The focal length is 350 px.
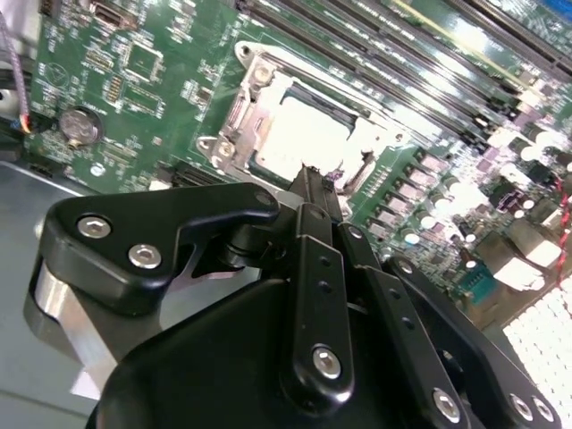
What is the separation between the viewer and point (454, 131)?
0.629ft

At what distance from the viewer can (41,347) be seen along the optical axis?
0.142 metres

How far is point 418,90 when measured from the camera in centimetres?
18.1

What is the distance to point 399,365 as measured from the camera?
72mm

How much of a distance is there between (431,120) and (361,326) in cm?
14.2

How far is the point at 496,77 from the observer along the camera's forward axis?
177mm

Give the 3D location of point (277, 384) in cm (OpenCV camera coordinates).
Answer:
(-0.1, 3.1, 6.3)

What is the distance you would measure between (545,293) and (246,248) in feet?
0.635

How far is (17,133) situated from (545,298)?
13.06 inches

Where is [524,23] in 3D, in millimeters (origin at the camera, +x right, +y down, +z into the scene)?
(113, -89, 165)

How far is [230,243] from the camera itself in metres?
0.107

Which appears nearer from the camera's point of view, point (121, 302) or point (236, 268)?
point (121, 302)

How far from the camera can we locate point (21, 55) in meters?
0.199

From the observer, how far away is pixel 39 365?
13.7 cm

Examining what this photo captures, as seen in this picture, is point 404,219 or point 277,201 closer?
point 277,201

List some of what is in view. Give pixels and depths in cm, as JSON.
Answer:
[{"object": "cpu cover", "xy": [234, 120], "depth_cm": 18.9}]

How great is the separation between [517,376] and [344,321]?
51mm

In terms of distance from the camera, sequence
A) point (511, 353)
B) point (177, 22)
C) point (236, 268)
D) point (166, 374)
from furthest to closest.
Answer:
point (511, 353) → point (177, 22) → point (236, 268) → point (166, 374)
